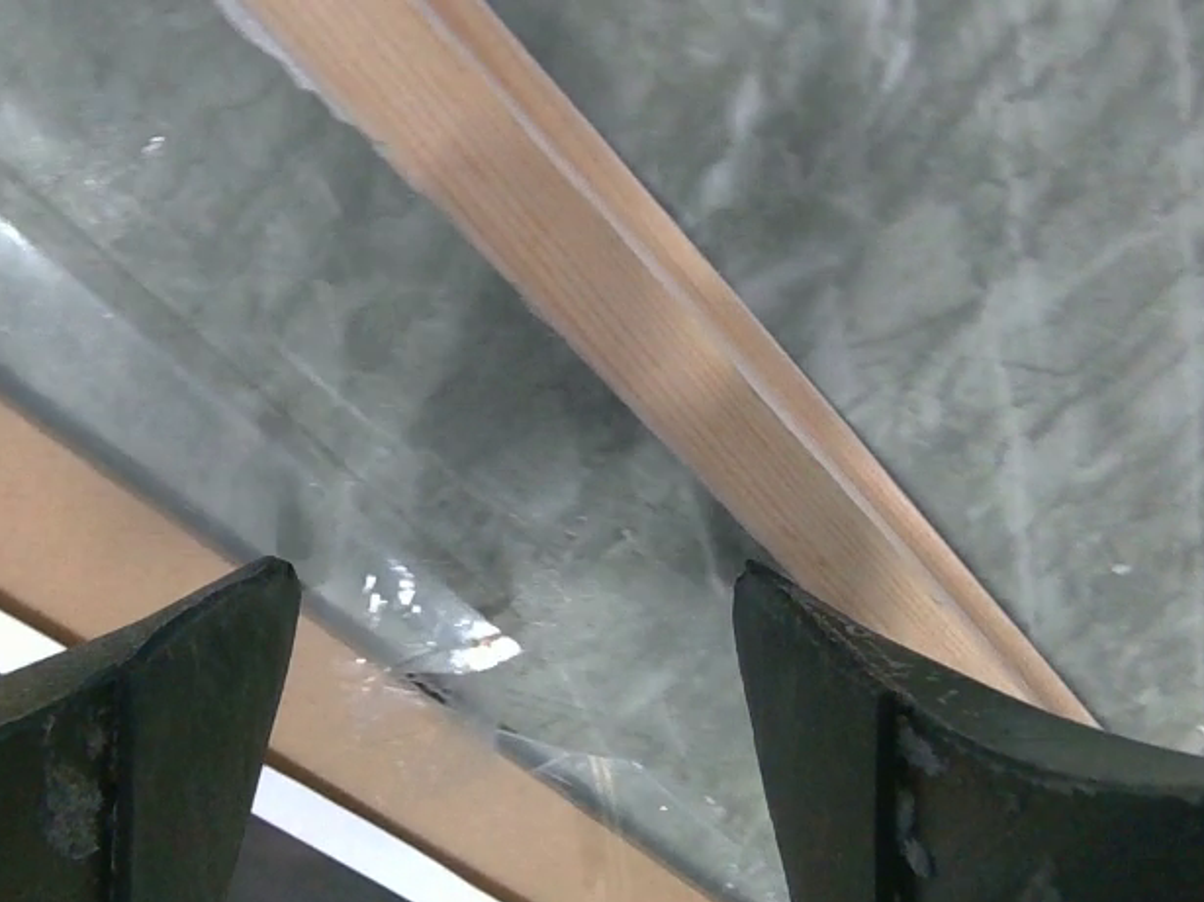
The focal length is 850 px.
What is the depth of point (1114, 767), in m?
0.062
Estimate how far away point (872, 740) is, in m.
0.086
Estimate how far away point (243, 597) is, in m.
0.124
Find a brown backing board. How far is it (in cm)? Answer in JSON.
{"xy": [417, 67], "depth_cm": 11.7}
